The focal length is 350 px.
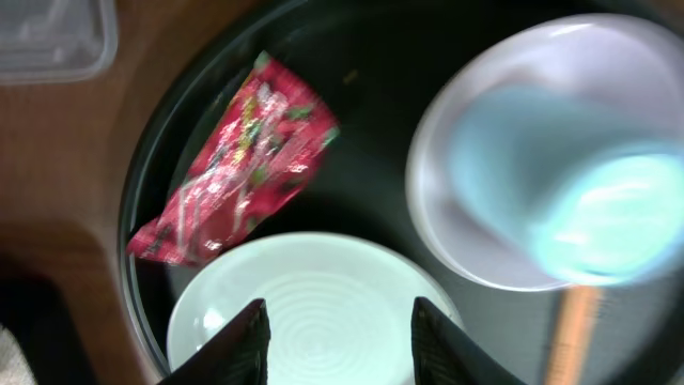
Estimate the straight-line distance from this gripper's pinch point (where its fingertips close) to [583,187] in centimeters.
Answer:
8.5

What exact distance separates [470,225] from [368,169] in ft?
0.208

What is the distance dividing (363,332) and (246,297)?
8.1 cm

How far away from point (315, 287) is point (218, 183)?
8.8 centimetres

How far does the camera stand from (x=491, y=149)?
0.455ft

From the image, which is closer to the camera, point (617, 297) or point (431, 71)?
point (431, 71)

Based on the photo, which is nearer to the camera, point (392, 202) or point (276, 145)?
point (276, 145)

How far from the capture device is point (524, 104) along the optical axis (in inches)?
5.58

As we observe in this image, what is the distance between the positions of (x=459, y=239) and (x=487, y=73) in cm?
7.9

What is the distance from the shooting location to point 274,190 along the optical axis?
0.614 feet

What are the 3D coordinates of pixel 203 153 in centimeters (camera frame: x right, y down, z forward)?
(-7.5, -2.1, 18.5)

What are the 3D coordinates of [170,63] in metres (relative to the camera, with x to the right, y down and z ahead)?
(-0.094, -0.071, 0.187)

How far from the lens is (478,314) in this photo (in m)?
0.233

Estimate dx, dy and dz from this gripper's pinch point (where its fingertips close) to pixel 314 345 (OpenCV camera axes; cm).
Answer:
(-1.9, 7.2, 14.4)

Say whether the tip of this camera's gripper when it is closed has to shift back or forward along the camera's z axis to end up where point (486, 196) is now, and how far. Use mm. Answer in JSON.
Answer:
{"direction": "forward", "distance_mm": 44}

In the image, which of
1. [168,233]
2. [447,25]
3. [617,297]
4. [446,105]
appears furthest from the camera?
[617,297]

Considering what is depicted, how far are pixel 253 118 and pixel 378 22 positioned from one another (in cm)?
8.0

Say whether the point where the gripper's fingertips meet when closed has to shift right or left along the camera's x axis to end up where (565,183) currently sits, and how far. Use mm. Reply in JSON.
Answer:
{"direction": "right", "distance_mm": 71}

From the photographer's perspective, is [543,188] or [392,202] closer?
[543,188]

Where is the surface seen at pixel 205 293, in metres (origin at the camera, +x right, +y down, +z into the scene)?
(-0.087, 0.063, 0.217)

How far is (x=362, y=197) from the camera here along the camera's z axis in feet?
0.678

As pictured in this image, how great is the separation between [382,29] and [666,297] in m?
0.247

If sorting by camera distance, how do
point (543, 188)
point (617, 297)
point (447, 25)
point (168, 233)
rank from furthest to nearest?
point (617, 297)
point (168, 233)
point (447, 25)
point (543, 188)

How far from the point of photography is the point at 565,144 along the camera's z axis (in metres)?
0.112

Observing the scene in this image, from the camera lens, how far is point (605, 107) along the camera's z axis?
0.165 meters

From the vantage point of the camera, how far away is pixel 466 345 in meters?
0.067

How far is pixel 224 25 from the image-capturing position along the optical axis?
0.592 ft
